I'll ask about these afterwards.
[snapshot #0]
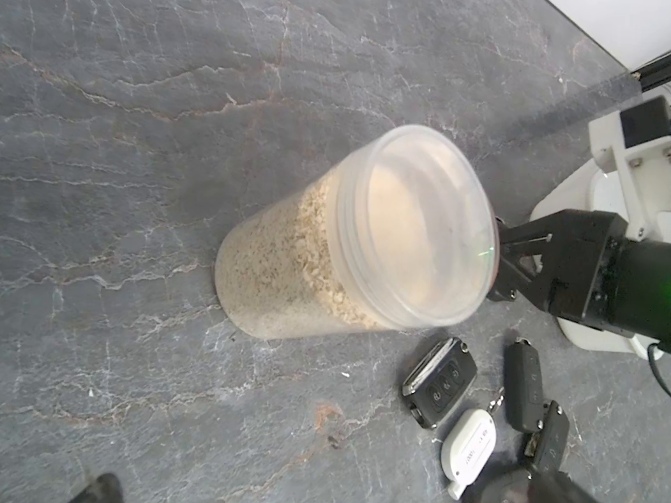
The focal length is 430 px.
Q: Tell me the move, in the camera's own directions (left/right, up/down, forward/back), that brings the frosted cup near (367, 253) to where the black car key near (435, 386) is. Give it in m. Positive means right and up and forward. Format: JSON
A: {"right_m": 0.059, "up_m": -0.082, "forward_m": 0.151}
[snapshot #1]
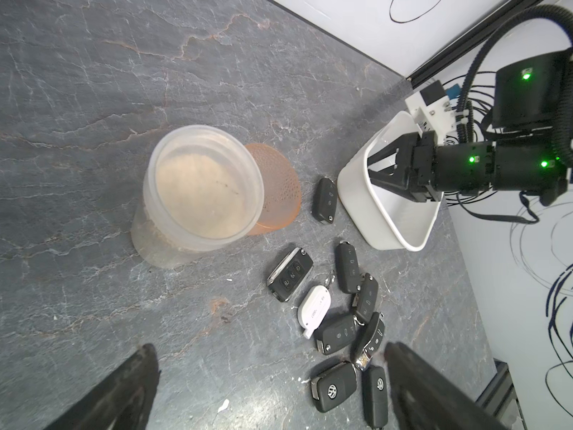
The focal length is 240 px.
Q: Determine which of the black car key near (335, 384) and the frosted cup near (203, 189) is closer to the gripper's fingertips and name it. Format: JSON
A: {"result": "frosted cup"}
